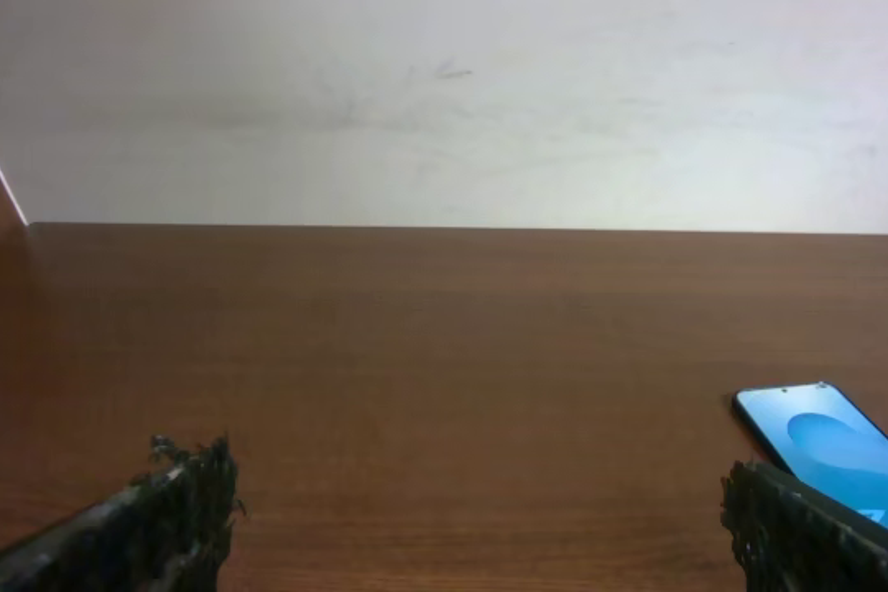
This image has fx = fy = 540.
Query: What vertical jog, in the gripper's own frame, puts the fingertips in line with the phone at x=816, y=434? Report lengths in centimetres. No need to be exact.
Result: Shift 15 cm down.
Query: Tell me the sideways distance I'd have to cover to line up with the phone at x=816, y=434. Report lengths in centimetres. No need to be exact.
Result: Something like 21 cm right.
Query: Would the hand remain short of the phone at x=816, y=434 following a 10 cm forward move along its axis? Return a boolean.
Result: true
